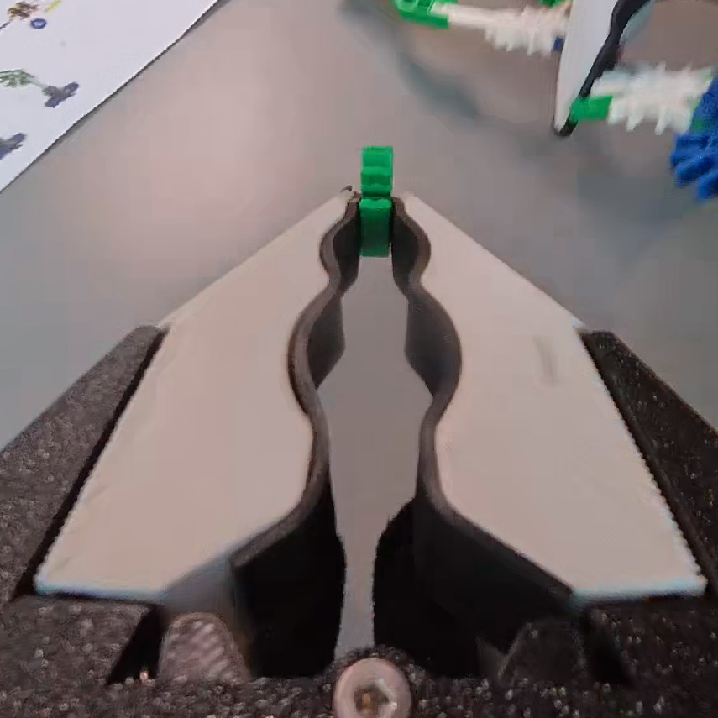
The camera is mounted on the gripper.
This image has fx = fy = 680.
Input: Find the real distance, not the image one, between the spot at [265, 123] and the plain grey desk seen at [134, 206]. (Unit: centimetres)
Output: The distance separating the spot at [265, 123] and the plain grey desk seen at [134, 206] is roughly 6.1 cm.
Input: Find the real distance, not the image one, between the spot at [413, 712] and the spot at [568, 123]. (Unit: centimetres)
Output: The distance separating the spot at [413, 712] and the spot at [568, 123] is roughly 18.1 cm.
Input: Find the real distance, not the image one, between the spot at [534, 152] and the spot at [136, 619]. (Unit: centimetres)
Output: The distance separating the spot at [534, 152] and the spot at [136, 619] is roughly 24.0 cm.
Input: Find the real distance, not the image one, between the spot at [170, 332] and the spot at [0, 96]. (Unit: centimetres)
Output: The distance separating the spot at [170, 332] and the spot at [0, 96] is roughly 21.2 cm.
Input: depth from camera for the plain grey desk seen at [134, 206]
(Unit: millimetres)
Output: Along the camera's viewing axis, the plain grey desk seen at [134, 206] is 234 mm out.
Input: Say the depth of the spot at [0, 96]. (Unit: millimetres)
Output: Relative to the camera, the spot at [0, 96] sits at a depth of 250 mm.
